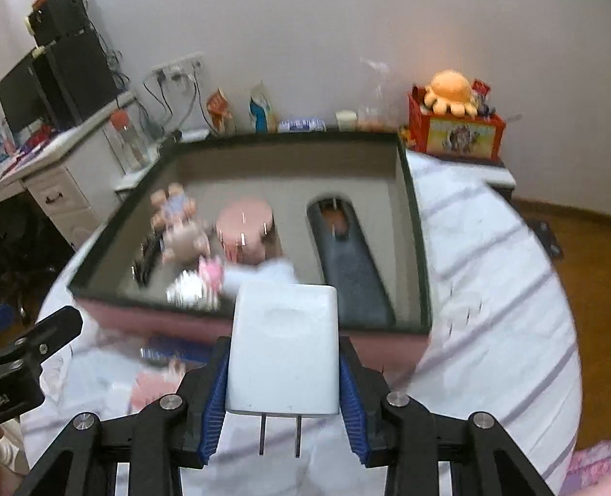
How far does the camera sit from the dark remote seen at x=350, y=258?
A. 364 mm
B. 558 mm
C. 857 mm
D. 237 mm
D. 237 mm
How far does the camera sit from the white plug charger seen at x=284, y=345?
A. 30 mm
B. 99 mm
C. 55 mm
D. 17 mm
B. 99 mm
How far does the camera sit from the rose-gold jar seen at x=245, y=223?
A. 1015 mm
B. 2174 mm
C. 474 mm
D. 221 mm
D. 221 mm
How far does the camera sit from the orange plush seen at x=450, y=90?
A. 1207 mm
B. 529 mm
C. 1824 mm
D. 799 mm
D. 799 mm
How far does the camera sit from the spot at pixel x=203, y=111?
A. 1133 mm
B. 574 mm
A. 1133 mm
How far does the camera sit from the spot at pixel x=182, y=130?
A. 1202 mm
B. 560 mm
A. 1202 mm
